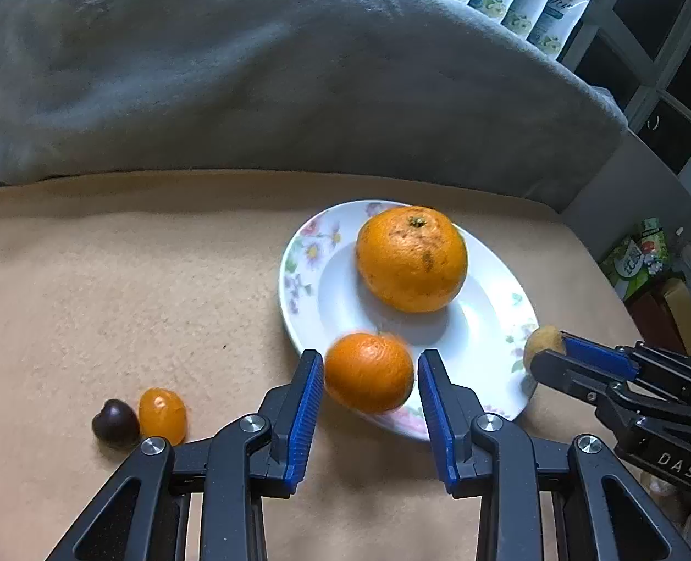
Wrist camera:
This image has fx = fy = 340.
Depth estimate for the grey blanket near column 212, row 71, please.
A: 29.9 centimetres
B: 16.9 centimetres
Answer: B
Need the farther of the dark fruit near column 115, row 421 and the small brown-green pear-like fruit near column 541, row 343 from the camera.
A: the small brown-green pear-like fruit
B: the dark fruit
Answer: A
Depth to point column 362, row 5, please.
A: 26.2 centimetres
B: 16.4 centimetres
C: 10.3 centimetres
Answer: B
